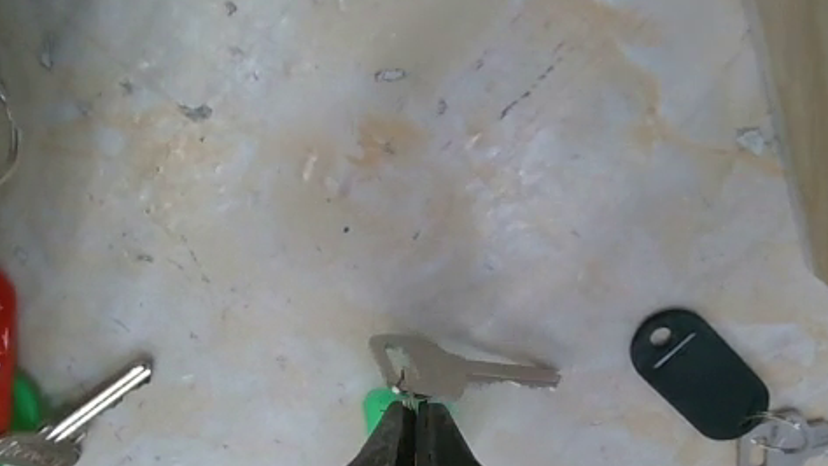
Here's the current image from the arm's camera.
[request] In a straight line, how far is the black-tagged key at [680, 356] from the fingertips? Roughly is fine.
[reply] 8 cm
